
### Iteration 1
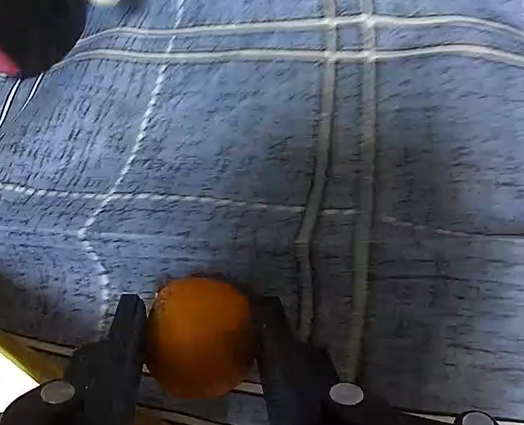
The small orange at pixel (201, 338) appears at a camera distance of 11 centimeters.

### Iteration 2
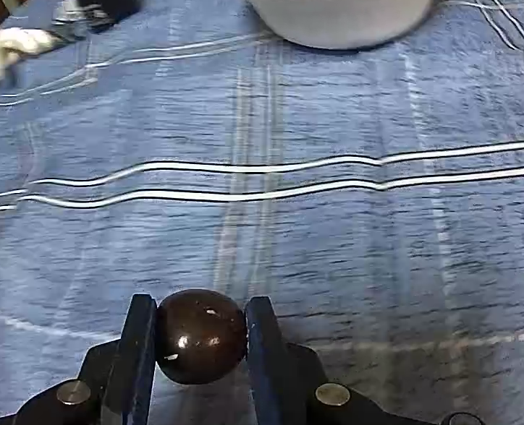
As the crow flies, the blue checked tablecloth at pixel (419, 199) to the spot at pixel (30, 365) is 17 centimeters.
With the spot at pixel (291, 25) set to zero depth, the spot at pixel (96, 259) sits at -4 centimeters.
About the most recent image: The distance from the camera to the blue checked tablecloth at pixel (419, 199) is 17 centimeters.
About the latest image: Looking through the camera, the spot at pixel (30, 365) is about 16 centimeters away.
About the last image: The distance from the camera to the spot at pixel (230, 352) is 11 centimeters.
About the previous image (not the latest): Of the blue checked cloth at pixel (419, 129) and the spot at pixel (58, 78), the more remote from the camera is the spot at pixel (58, 78).
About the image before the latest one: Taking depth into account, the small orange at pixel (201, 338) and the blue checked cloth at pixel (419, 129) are 9 centimeters apart.
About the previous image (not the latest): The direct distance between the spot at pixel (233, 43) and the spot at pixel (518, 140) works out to 11 centimeters.
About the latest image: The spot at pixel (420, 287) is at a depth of 15 centimeters.
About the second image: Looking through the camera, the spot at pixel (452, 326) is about 13 centimeters away.
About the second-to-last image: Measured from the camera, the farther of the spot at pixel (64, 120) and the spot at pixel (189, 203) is the spot at pixel (64, 120).
